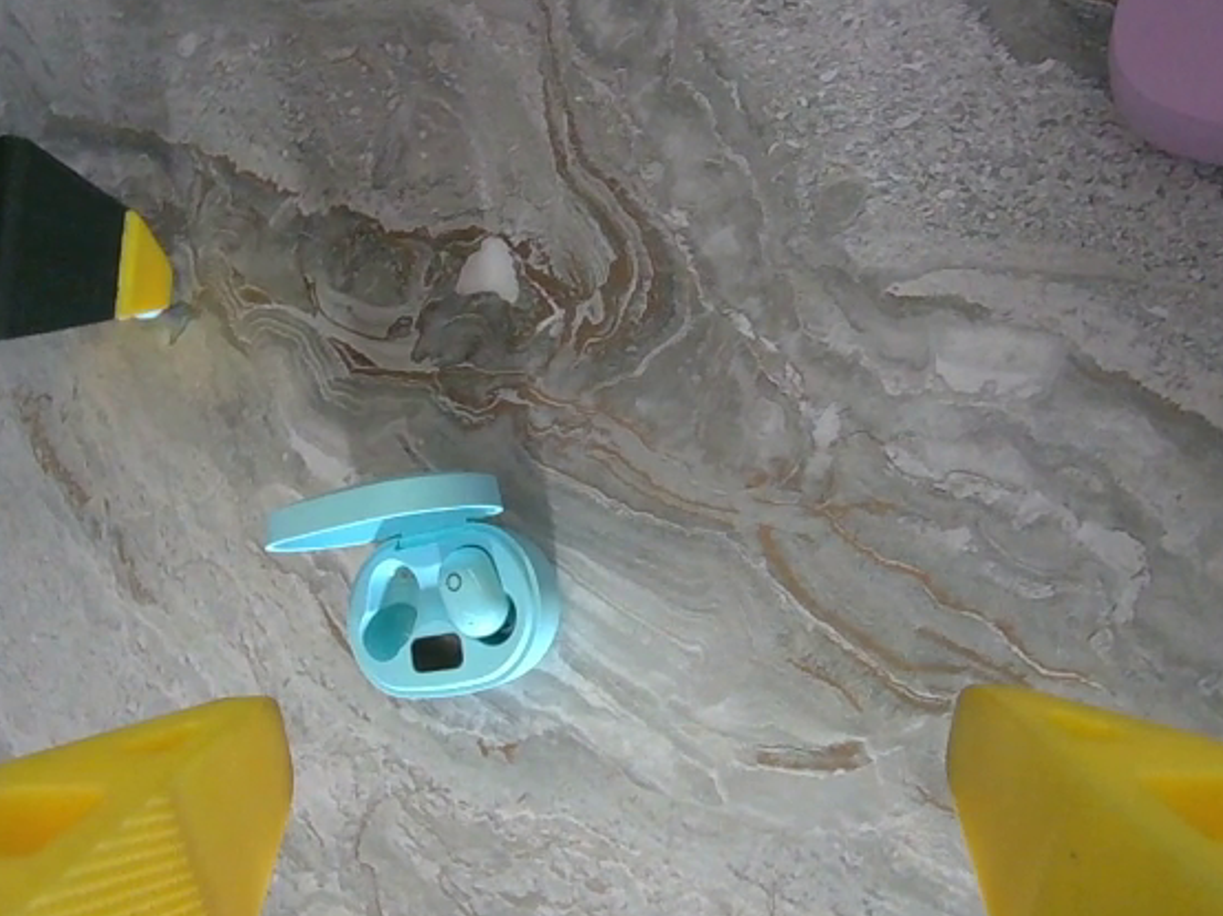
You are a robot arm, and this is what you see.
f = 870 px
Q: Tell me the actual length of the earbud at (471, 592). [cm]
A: Maybe 2.1 cm.
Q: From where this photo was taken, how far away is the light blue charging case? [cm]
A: Approximately 18.5 cm.
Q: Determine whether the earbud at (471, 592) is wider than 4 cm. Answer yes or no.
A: No
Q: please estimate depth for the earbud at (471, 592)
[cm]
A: That's 20.2 cm.
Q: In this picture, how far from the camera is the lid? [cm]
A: The depth is 18.2 cm.
